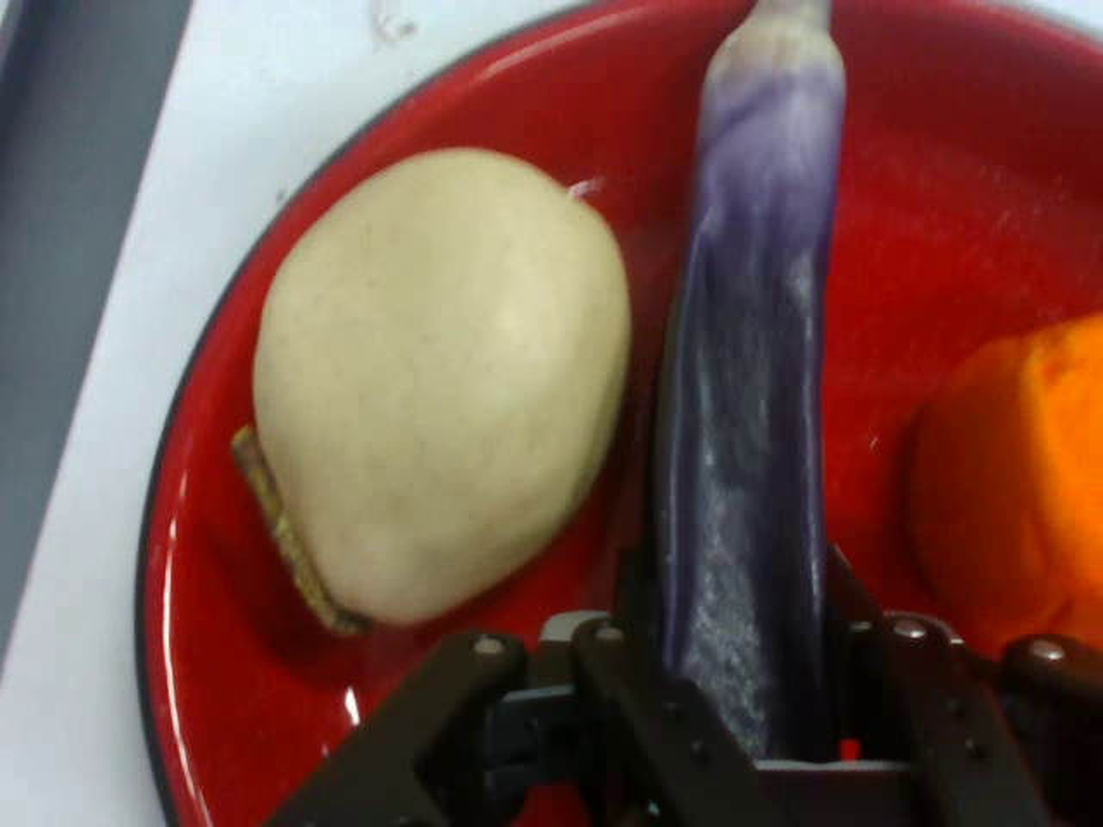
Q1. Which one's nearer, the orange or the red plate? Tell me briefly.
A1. Going with the orange.

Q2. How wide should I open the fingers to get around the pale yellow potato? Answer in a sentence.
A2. My estimate is 8.2 cm.

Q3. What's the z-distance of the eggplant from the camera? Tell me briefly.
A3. Approximately 16.9 cm.

